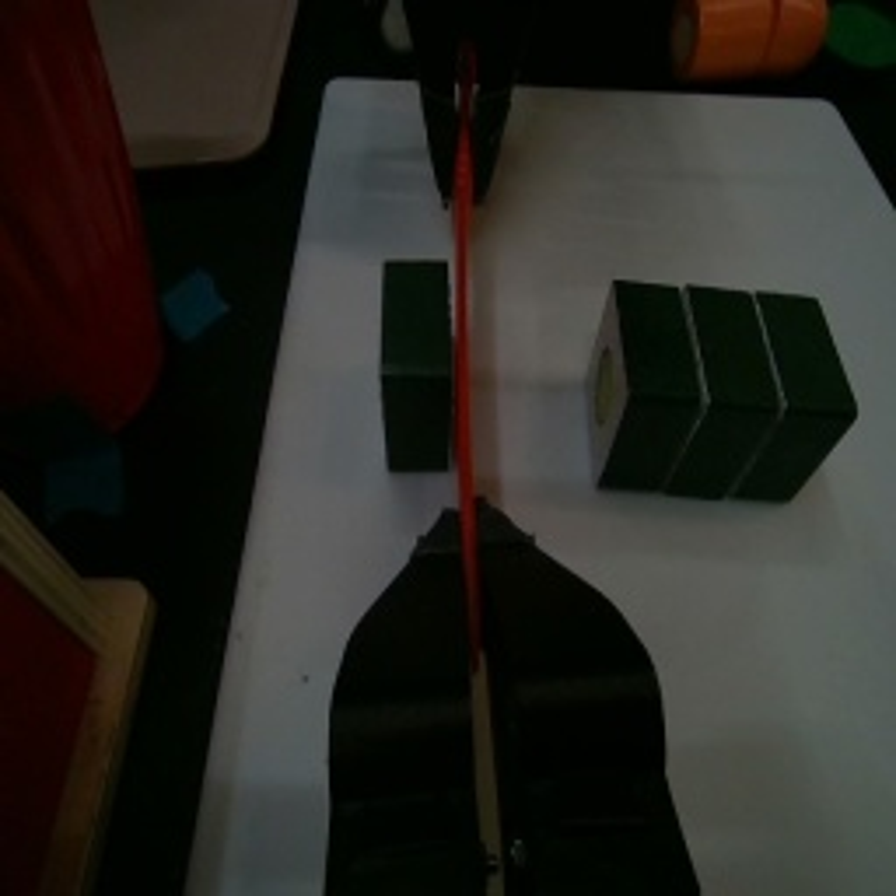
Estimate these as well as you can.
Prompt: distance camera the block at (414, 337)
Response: Approx. 6.2 inches

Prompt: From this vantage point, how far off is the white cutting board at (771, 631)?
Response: Approx. 6.6 inches

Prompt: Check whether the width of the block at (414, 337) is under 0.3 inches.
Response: No

